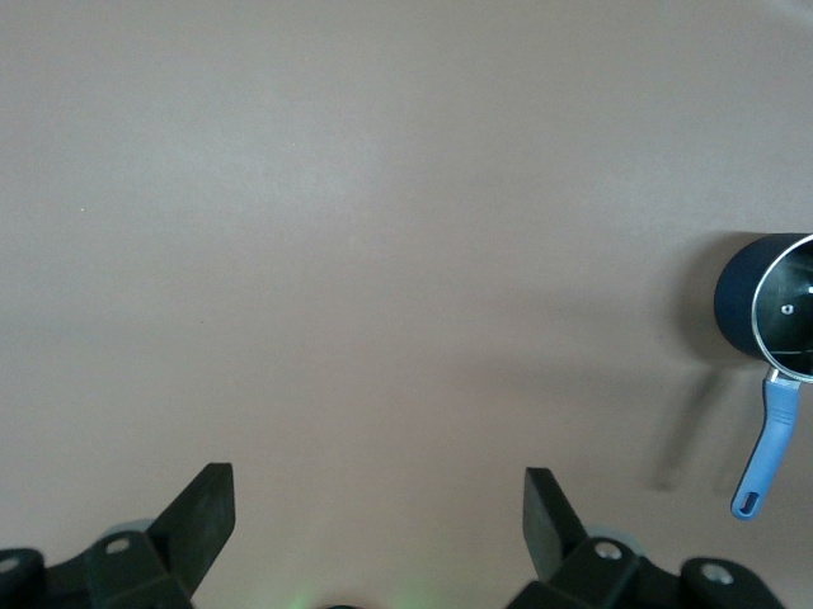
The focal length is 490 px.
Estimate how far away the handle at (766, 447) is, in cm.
56.6
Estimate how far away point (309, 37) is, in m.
0.584
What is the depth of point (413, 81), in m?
0.588
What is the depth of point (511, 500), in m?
0.668
